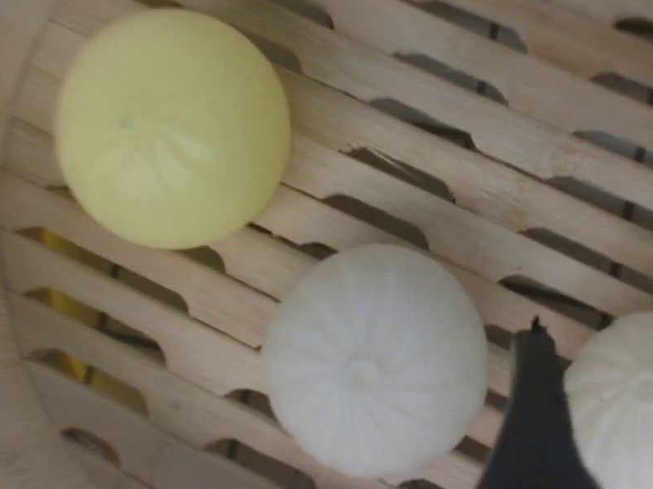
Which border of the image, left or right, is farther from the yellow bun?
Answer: right
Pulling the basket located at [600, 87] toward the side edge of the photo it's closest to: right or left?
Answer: right
